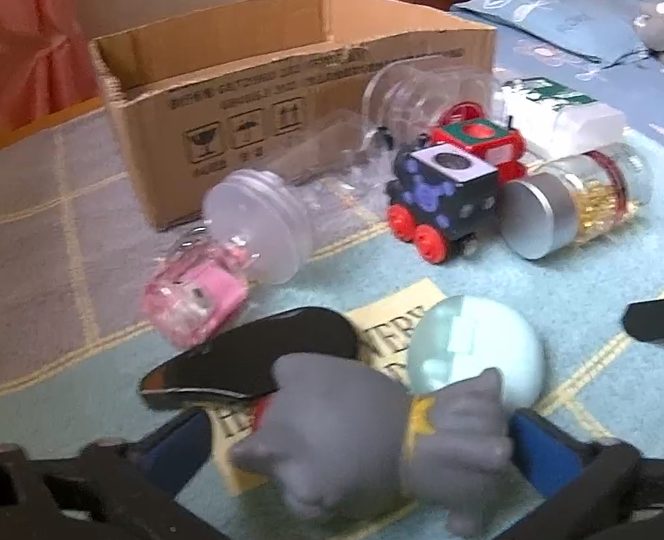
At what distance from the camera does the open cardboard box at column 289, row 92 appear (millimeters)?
244
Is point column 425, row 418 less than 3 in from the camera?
Nope
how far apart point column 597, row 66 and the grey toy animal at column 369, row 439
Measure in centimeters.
98.4
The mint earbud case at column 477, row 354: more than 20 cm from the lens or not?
Nope
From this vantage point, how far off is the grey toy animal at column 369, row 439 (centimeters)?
11.7
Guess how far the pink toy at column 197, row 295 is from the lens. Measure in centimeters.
18.5
